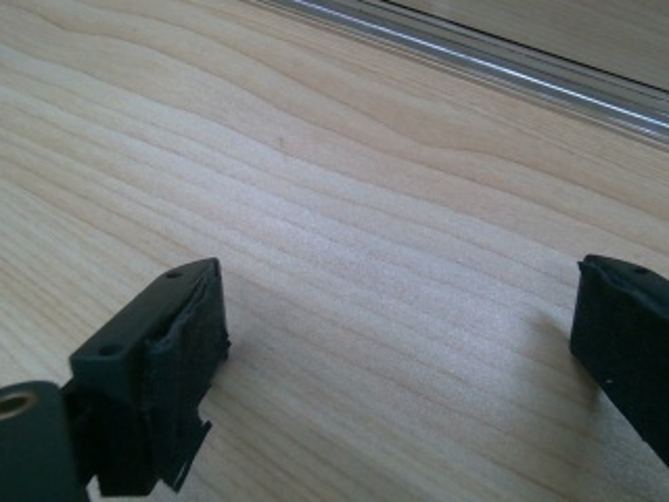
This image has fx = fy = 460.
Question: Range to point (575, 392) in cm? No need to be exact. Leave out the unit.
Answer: 10

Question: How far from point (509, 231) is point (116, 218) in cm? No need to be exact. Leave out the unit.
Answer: 10

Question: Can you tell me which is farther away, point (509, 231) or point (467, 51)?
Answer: point (467, 51)

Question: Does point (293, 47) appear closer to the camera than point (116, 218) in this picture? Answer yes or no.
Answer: No

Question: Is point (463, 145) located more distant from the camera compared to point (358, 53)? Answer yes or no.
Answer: No

